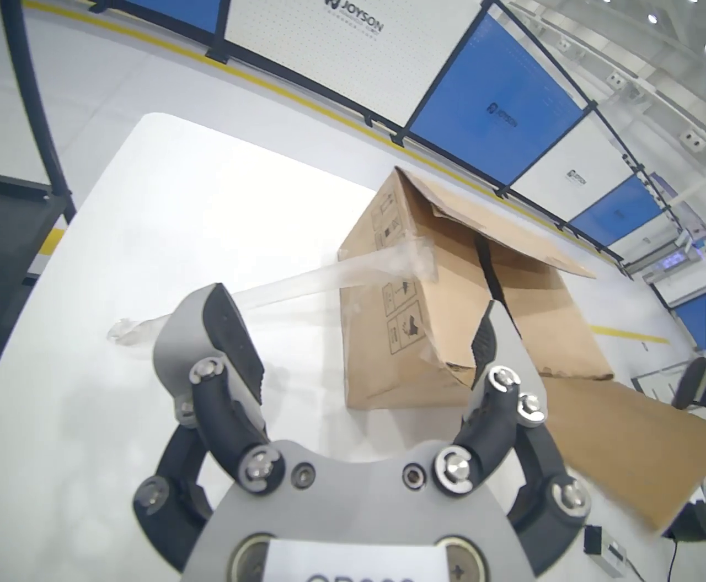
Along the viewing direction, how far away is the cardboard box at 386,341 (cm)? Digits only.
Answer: 25.1
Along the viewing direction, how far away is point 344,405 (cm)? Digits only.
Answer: 29.9
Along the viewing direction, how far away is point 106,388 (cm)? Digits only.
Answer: 20.9
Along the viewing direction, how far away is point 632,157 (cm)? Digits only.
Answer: 254.4
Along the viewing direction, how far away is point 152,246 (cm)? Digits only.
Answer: 28.6
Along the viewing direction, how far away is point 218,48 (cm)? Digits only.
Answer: 167.8
